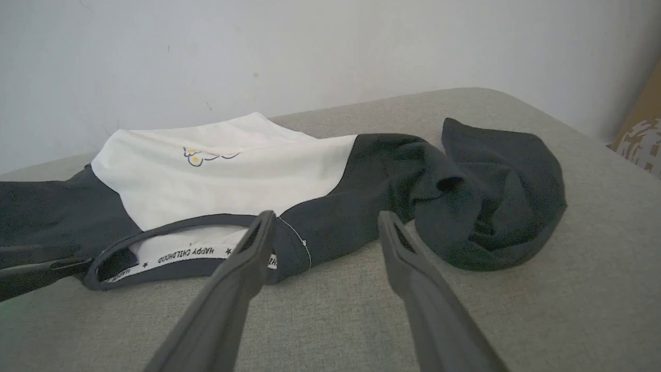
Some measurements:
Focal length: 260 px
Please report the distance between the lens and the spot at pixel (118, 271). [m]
I'd estimate 0.198 m.
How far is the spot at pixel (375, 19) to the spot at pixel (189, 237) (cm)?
roughly 49.7 cm
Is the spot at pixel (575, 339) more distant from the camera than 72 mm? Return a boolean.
True
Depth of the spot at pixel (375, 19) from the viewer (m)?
0.487 m from the camera.
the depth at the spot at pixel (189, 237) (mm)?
Somewhere near 214 mm.
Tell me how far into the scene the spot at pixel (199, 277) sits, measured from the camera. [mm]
Approximately 195 mm.
